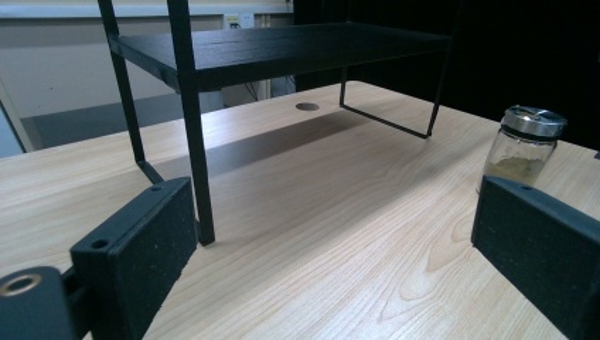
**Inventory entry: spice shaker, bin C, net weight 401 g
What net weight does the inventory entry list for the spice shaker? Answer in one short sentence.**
The entry lists a net weight of 401 g.

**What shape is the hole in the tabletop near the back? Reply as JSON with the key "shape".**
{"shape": "round"}

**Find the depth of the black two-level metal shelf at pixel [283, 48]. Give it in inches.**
16

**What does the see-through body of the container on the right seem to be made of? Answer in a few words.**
Clear glass or plastic

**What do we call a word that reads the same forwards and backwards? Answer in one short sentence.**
It is called a palindrome.

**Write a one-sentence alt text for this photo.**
A black shelf and a small seasoning jar stand on a light wood-grain table, seen between two dark gripper fingers.

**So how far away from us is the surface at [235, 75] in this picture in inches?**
13

